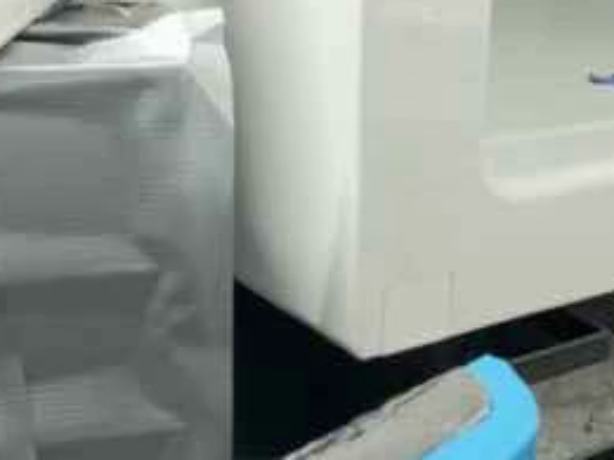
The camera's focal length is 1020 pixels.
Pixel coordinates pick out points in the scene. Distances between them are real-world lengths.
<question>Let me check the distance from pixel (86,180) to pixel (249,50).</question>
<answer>Roughly 2.3 inches.</answer>
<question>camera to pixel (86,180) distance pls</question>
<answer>Somewhere near 7.8 inches.</answer>
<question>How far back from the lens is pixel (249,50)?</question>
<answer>Somewhere near 9.3 inches.</answer>
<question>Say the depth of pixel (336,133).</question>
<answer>Estimated at 8.5 inches.</answer>
